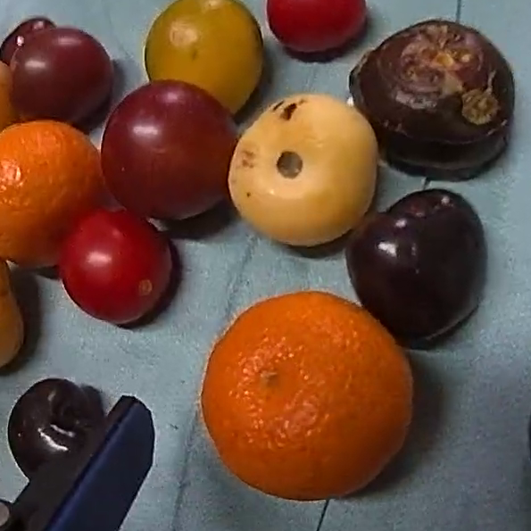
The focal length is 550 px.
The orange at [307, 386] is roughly 1.7 inches across.
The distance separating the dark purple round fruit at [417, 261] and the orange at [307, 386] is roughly 1.4 inches.
